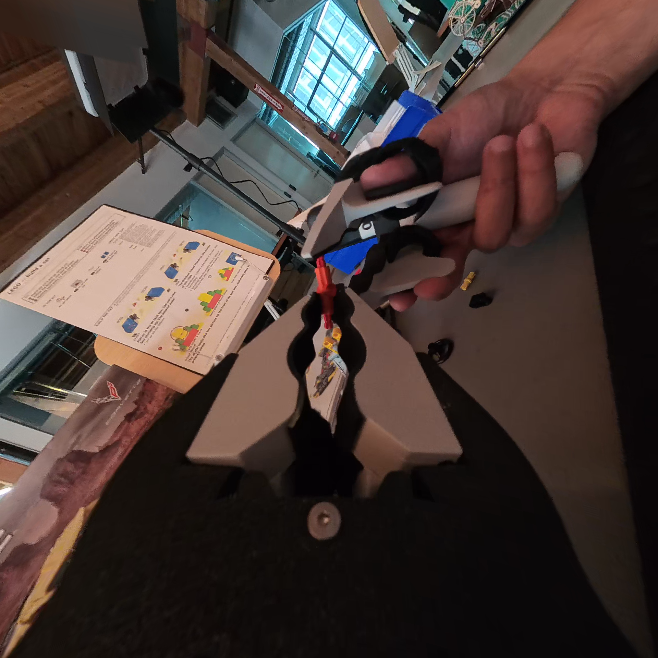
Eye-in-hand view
Operator: how far away is the point at (546, 430) from the camera in this shot
Robot: Approximately 13.5cm.
Operator: Camera-to-point at (197, 360) range?
Robot: Approximately 49.8cm.
Operator: What is the distance between the point at (546, 430) and the point at (458, 378), measured point to point?
Robot: Approximately 6.4cm.
Operator: Tell me the distance from the viewpoint to the point at (480, 182).
Robot: Approximately 16.6cm.
